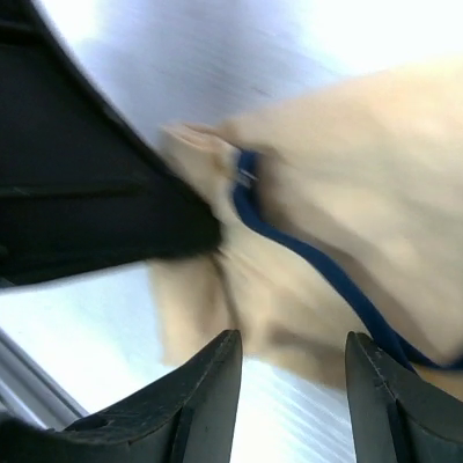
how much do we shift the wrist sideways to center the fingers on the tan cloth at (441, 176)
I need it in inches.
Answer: Right: 1.8 inches.
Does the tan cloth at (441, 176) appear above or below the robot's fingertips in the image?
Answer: Above.
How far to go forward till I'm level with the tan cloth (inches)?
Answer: 1.1 inches.
